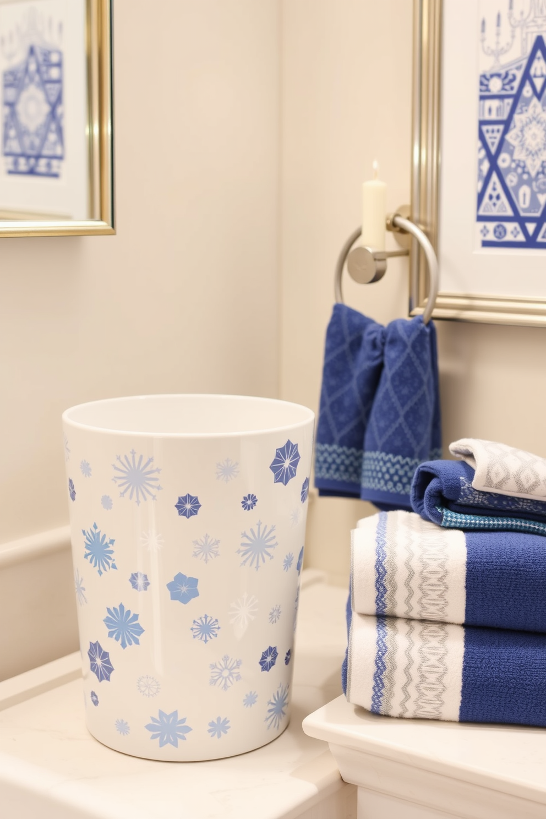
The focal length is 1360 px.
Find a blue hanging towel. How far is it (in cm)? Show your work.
Position in the image: (376, 407)
Edge pixels: (369, 498), (382, 327)
Span in pixels = sqrt((382 - 369)^2 + (498 - 327)^2) = 171 px
Actual span: about 18.5 cm
Depth = focal length * actual span / span in pixels = 1360 * 18.5 / 171 = 147.1 cm
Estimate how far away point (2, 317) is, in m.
1.31
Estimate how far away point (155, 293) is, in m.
1.46
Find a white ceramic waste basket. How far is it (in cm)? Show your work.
Position in the image: (188, 567)
Edge pixels: (186, 758), (188, 394)
Span in pixels = sqrt((188 - 186)^2 + (758 - 394)^2) = 364 px
Actual span: about 31.4 cm
Depth = focal length * actual span / span in pixels = 1360 * 31.4 / 364 = 117.3 cm
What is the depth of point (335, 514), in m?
1.62
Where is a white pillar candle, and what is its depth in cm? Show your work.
Position in the image: (373, 211)
Edge pixels: (373, 249), (376, 159)
Span in pixels = sqrt((376 - 373)^2 + (249 - 159)^2) = 90 px
Actual span: about 9.4 cm
Depth = focal length * actual span / span in pixels = 1360 * 9.4 / 90 = 142.0 cm
